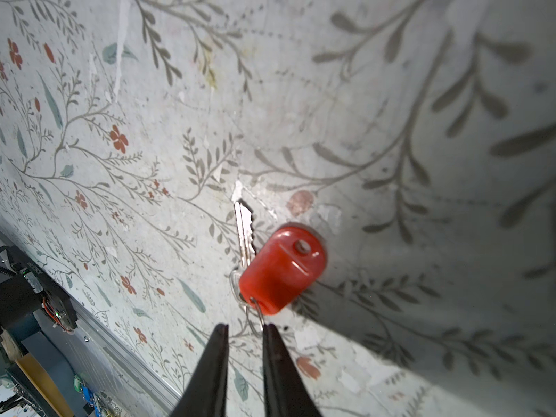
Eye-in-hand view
Question: Depth to the keys near 244,235, please.
Answer: Roughly 100 mm from the viewpoint.

Question: 100 mm — is the flowered table near 429,108 closer than that to the camera? Reply YES or NO.
Answer: YES

Question: What's the depth to point 23,378?
Answer: 524 mm.

